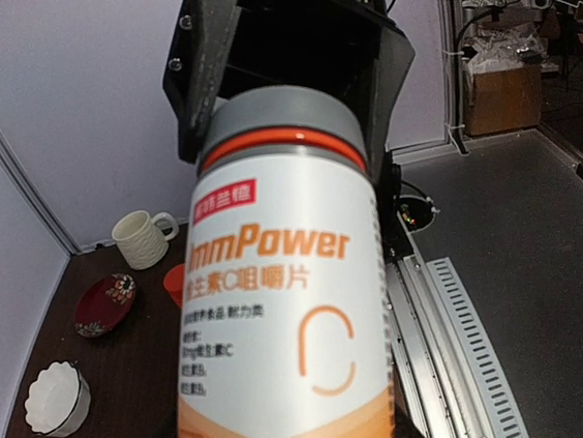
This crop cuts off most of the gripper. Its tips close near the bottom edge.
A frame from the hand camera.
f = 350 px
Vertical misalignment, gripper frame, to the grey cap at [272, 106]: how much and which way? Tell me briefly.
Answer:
Shift 8 cm up to line up.
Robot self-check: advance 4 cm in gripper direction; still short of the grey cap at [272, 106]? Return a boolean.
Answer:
false
